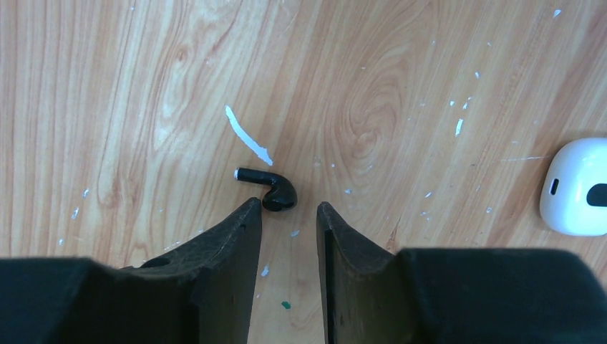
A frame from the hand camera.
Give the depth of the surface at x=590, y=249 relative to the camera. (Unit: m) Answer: 0.193m
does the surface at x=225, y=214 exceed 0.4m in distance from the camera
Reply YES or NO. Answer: NO
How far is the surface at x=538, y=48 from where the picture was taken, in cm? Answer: 15.3cm
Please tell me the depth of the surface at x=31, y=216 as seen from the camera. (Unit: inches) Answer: 5.4in
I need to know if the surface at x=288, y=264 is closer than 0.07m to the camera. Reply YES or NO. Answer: NO
